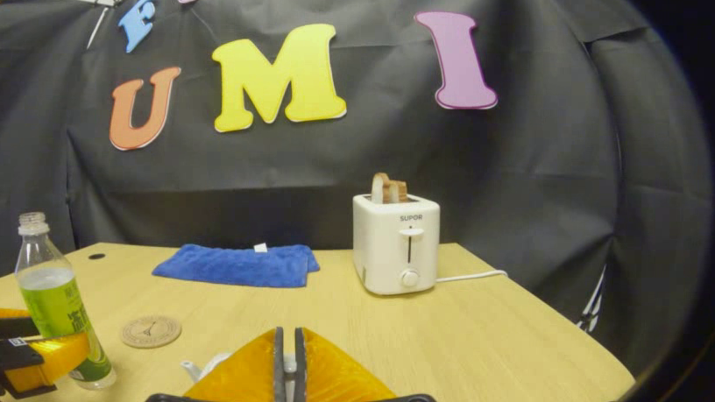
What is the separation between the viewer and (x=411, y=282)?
0.441 metres

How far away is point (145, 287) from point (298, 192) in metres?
0.436

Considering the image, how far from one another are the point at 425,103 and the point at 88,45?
64.98 inches

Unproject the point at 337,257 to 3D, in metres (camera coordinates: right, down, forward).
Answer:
(-0.043, 0.147, 0.664)

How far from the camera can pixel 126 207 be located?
0.760 meters

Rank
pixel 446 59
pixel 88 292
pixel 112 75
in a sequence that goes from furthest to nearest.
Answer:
pixel 112 75 → pixel 446 59 → pixel 88 292

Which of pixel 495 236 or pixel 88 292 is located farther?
pixel 495 236

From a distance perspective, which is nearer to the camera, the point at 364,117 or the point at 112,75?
the point at 364,117

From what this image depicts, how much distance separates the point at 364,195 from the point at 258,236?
0.312 meters

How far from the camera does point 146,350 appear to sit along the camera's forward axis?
0.227m

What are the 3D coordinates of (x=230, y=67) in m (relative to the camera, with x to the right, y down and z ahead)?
(-0.337, -0.456, 0.697)

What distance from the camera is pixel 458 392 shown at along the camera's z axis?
0.206 meters

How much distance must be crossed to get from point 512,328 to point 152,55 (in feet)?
4.305

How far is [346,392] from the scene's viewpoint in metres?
0.080

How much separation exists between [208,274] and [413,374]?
439 millimetres

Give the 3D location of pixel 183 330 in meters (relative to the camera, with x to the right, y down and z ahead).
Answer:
(-0.222, 0.195, 0.293)

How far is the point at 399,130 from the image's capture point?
2.162 ft

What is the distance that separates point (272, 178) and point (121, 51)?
1.025 m

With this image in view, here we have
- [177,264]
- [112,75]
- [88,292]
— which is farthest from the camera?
[112,75]

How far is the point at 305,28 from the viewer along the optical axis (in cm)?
66.3

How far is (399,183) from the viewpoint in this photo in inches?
21.14

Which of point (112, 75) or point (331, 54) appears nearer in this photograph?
point (331, 54)

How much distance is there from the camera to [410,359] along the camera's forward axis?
27.4cm
